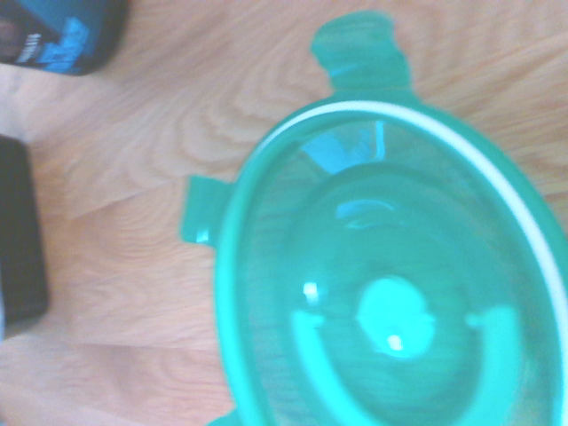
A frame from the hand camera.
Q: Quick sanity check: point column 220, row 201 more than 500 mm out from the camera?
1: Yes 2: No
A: 2
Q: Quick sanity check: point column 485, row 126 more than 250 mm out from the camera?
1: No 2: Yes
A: 1
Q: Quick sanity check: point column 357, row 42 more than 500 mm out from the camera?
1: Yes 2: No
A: 2
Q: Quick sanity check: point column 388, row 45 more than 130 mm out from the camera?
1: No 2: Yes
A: 2
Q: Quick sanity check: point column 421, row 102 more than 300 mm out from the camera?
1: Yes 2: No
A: 2
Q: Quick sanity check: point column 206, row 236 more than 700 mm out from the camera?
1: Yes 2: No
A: 2
